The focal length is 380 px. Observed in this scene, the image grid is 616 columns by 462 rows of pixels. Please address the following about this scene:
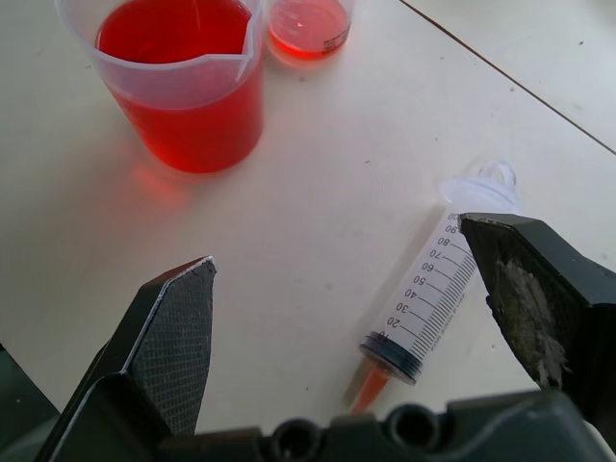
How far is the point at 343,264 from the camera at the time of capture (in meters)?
0.24

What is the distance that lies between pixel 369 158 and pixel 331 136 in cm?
3.0

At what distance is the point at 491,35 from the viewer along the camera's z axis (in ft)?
1.05

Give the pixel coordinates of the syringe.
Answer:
[430,302]

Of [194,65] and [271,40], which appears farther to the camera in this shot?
[271,40]

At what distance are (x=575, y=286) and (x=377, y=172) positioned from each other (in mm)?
203

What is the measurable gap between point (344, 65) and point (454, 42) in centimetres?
10.0

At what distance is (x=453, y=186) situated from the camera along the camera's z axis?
0.865 feet

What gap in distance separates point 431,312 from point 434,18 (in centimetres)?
24.7

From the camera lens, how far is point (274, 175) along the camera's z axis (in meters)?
0.25

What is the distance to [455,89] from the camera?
294mm

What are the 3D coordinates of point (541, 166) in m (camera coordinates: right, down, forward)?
(0.175, -0.047, 0.282)

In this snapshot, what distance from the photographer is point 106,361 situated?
0.06m

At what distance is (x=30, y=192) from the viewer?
0.743ft

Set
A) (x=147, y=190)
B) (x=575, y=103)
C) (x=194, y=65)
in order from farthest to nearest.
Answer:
(x=575, y=103) → (x=147, y=190) → (x=194, y=65)

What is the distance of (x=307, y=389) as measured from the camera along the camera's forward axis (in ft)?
0.69

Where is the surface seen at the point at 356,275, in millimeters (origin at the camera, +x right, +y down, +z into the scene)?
(32, 28, 236)

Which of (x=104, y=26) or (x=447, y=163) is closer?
(x=104, y=26)
